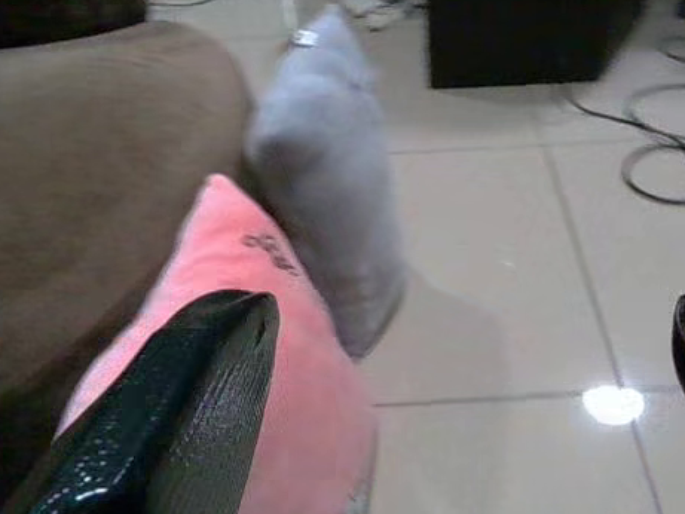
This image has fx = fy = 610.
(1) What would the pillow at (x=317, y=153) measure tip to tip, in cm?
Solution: 39.5 cm
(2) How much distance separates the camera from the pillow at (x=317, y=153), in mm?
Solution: 597 mm
